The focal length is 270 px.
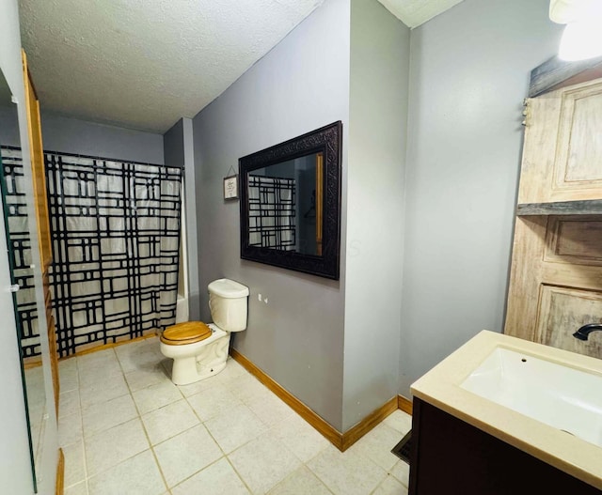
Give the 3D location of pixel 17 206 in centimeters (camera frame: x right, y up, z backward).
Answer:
(-86, 13, -81)

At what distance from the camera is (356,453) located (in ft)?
4.99

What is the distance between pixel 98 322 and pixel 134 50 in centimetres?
249

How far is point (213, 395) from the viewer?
6.65 feet

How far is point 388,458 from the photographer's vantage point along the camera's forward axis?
4.87 ft

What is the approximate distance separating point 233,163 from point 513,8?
76.8 inches

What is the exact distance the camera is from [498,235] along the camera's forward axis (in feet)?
4.56

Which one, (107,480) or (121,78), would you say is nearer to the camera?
(107,480)

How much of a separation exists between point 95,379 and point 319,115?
2.69 m

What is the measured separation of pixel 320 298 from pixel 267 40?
1699 mm

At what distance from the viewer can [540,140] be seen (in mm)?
1184

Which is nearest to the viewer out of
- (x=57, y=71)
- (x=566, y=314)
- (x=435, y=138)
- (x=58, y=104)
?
(x=566, y=314)

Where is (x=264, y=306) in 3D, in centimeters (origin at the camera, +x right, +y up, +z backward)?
(-29, -47, -210)

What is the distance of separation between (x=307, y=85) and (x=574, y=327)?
1.79 meters

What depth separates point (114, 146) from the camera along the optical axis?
3.25m

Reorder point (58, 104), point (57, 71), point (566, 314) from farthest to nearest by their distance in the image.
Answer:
point (58, 104) → point (57, 71) → point (566, 314)

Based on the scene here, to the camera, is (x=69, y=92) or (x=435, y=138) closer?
(x=435, y=138)

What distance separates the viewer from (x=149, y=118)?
298 centimetres

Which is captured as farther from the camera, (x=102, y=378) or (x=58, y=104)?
(x=58, y=104)

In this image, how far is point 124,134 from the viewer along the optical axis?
10.8ft

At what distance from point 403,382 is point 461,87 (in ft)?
6.10

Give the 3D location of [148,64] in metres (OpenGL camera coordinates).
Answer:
(-1.13, 1.36, -1.98)

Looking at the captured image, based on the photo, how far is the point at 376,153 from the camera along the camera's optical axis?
4.98 feet
